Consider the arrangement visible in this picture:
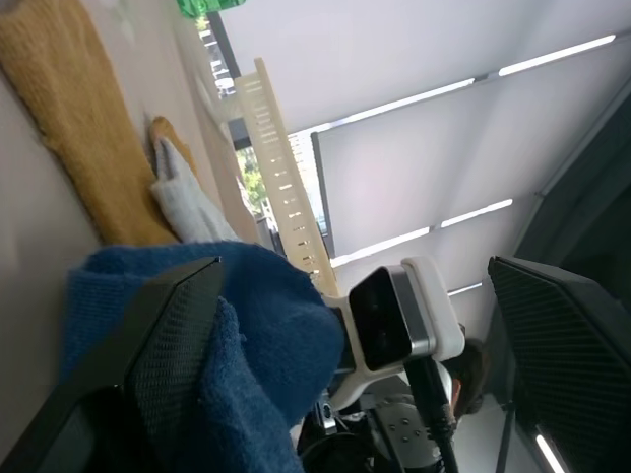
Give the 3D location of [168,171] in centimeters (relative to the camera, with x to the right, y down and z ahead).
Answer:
(-8.6, -3.9, 23.5)

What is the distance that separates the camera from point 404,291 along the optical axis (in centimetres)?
17.9

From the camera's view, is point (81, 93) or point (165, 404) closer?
point (165, 404)

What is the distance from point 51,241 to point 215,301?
0.218 ft

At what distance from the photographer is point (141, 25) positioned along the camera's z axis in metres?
0.35

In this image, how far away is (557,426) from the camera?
0.241 ft

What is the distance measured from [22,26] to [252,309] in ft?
0.43

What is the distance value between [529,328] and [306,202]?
541 mm

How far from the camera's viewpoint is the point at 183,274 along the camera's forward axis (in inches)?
3.25

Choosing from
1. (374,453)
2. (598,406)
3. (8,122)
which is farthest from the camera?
(374,453)

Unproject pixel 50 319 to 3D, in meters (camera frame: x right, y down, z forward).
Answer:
(-0.074, 0.023, 0.110)

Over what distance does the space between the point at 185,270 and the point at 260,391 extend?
34mm

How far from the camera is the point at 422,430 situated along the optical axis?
265 millimetres

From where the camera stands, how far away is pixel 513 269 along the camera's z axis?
0.09m

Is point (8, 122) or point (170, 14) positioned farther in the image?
point (170, 14)

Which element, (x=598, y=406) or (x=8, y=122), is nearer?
(x=598, y=406)

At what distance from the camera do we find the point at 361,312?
20.2 centimetres

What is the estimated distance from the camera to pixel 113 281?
0.11 meters

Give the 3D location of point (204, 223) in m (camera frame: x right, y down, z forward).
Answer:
(-0.071, -0.008, 0.259)

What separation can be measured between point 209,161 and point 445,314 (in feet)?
1.53

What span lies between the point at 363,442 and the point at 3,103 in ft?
0.94

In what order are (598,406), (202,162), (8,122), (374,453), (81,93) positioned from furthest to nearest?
(202,162)
(374,453)
(81,93)
(8,122)
(598,406)

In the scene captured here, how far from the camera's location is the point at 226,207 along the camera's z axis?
0.60 meters
